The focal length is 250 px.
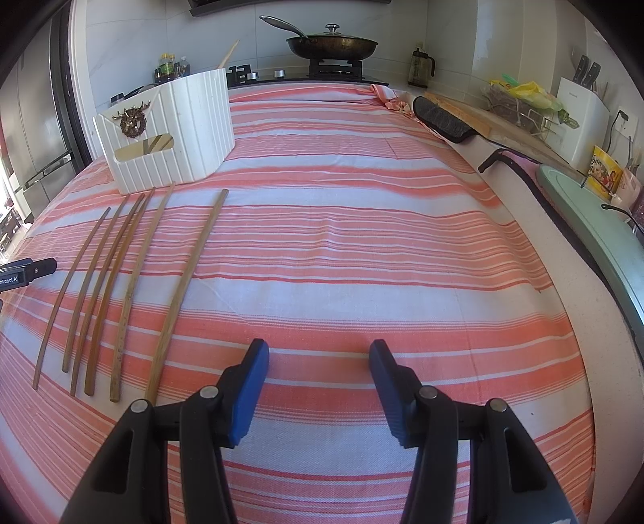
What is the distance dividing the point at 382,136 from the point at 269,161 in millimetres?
184

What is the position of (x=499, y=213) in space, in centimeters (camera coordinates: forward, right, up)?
(20.1, 19.0, 6.8)

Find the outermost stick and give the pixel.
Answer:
(185, 281)

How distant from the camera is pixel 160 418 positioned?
62mm

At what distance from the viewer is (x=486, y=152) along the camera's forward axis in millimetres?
219

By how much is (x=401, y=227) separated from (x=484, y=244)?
0.074 m

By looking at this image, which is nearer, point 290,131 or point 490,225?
point 490,225

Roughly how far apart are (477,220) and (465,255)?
4.7 cm

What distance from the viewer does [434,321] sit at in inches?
5.23

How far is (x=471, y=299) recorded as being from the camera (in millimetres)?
141

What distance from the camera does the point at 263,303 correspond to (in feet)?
0.469

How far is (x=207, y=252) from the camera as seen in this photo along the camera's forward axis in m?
0.170

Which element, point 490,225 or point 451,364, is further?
point 490,225

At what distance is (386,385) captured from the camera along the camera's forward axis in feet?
0.284

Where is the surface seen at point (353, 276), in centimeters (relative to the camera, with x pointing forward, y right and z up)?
(15.5, 2.3, 0.1)

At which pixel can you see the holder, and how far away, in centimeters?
(173, 133), 19.3 centimeters

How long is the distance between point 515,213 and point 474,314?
0.141 meters

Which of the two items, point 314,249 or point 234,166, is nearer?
point 314,249

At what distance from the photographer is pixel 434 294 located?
14.5 centimetres
